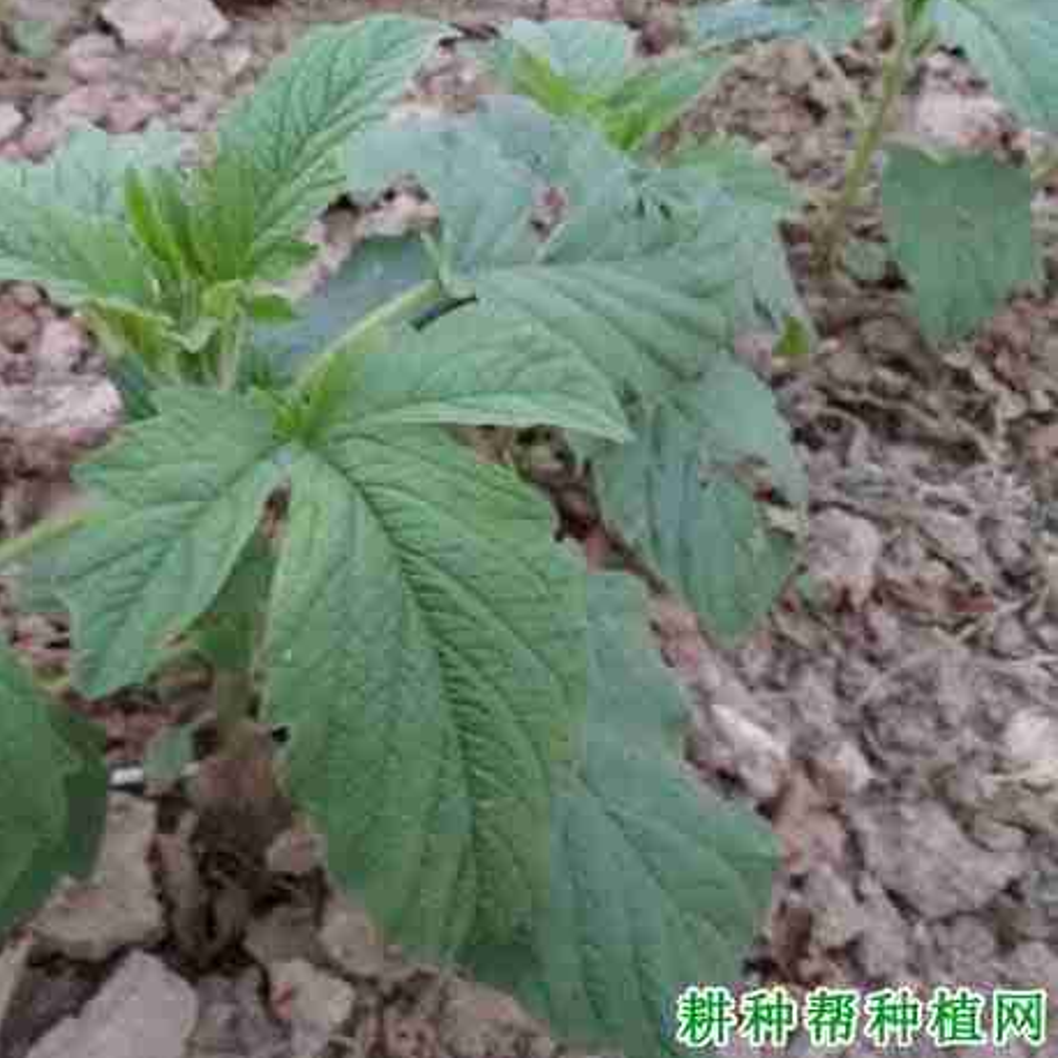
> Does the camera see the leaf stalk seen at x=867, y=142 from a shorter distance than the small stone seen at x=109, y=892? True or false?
False
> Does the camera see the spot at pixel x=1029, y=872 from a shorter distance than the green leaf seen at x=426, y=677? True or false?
False
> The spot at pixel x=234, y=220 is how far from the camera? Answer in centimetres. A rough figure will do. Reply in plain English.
Relative to the camera, the spot at pixel x=234, y=220 sits at a depth of 34 centimetres.
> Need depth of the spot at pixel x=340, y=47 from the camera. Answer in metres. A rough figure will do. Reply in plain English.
From where the picture was taken, the spot at pixel x=340, y=47 is about 0.34 metres away.
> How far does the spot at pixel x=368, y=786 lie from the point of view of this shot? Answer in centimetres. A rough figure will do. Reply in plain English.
The depth of the spot at pixel x=368, y=786 is 30 centimetres.
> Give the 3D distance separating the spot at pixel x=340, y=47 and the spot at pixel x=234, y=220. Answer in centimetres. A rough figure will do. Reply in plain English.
A straight line from the spot at pixel x=340, y=47 to the spot at pixel x=234, y=220 would be 3 centimetres long.
